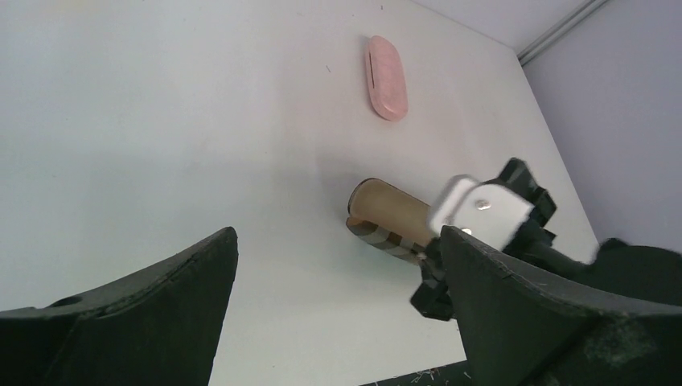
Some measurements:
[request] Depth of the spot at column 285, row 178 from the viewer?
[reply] The spot at column 285, row 178 sits about 15.9 in away.
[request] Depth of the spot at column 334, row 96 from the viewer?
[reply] The spot at column 334, row 96 sits about 19.8 in away.
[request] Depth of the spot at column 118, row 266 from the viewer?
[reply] The spot at column 118, row 266 sits about 11.4 in away.
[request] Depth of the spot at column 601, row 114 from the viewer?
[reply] The spot at column 601, row 114 sits about 31.3 in away.
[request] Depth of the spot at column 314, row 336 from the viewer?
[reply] The spot at column 314, row 336 sits about 13.7 in away.
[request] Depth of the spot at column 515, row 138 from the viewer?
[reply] The spot at column 515, row 138 sits about 28.7 in away.
